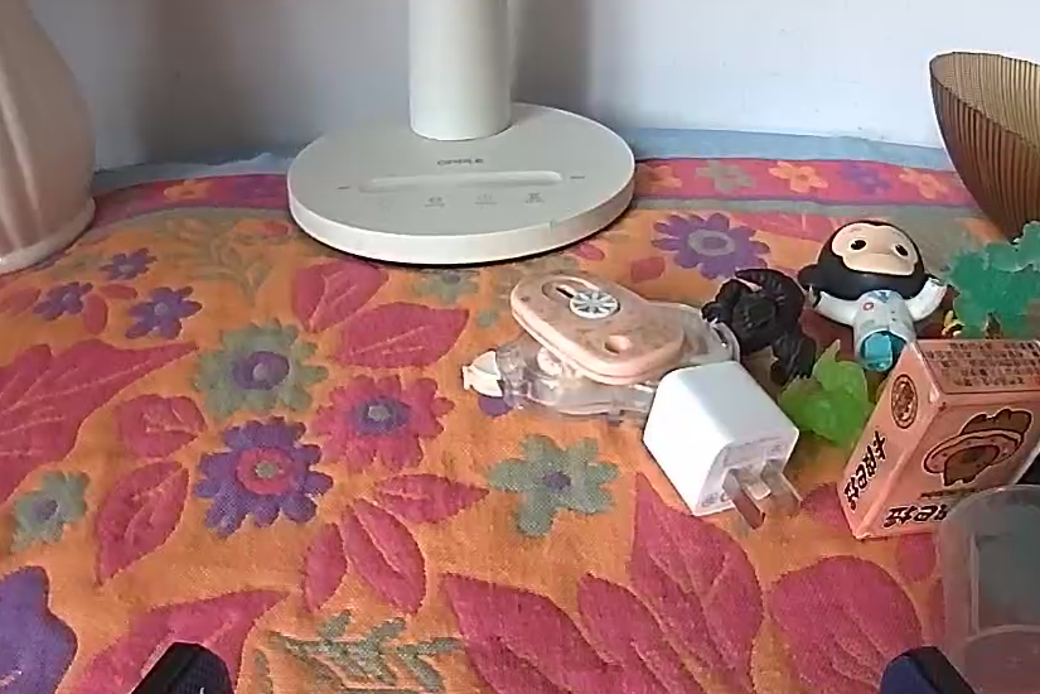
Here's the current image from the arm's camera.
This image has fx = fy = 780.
(1) Horizontal centring check: should the white charger plug move left or right, with the camera held still?
Solution: Left
(2) Is the white charger plug wider than 20 mm across? Write 1 for yes and 0 for no.
Solution: 1
